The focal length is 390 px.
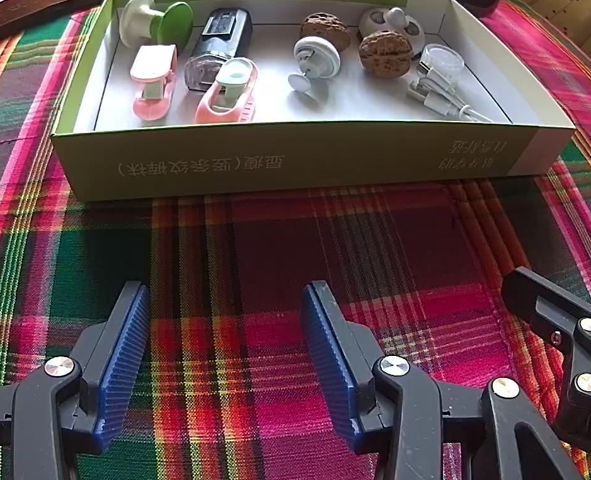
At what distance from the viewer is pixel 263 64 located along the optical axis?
200mm

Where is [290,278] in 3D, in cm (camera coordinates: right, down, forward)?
(-0.1, 1.3, 13.5)

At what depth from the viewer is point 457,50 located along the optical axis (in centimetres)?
24.1

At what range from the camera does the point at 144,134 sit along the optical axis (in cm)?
11.3

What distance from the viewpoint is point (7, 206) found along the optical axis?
0.13 m

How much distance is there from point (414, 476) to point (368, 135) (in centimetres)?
11.1

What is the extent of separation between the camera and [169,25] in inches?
6.82

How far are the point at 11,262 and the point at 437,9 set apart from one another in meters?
0.31

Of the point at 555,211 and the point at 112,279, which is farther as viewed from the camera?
the point at 555,211

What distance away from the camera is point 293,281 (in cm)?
13.5

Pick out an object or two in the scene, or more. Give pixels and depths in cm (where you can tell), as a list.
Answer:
- shallow green box [314,156]: 13.8 cm
- white cable [440,96]
- white knob [314,62]: 18.2 cm
- green-and-white knob [156,21]: 17.2 cm
- dark phone [36,8]: 20.6 cm

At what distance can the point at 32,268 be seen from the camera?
0.12 meters

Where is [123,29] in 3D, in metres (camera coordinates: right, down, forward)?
(-0.091, -0.114, 0.174)

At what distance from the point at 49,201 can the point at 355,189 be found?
128 mm

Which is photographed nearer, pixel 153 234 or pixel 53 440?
pixel 53 440

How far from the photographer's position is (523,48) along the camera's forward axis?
0.29m

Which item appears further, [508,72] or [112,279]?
[508,72]

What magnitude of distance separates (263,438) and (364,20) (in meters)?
0.24
